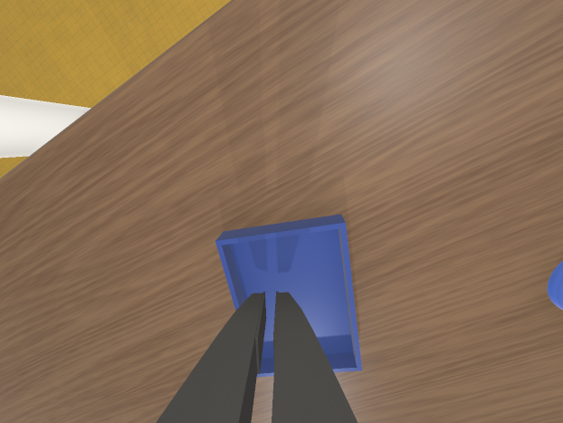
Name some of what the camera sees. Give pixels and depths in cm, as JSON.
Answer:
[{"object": "tray", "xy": [300, 276], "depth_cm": 14.5}]

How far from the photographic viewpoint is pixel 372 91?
0.371 feet

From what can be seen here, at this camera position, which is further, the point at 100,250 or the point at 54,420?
the point at 54,420

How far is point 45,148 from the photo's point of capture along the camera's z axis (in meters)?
0.14

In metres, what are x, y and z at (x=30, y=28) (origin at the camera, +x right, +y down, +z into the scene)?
(-0.848, -0.617, 0.792)

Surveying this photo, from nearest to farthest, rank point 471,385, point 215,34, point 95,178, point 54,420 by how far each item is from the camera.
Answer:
point 215,34, point 95,178, point 471,385, point 54,420

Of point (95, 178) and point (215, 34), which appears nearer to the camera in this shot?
point (215, 34)

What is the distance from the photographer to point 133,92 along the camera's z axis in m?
0.12

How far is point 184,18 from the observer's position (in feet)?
2.43

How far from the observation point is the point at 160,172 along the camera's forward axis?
13.5 centimetres

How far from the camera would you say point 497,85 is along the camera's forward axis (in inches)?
4.24

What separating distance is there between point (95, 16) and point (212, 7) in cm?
39.3

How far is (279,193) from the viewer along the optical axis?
0.436ft

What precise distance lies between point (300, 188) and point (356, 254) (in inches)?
2.10

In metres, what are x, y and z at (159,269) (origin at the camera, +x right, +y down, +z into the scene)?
(-0.082, 0.039, 0.156)

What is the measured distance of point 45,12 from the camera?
77.2 cm

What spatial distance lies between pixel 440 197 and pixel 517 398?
169mm

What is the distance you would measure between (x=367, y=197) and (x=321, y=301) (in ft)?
0.24
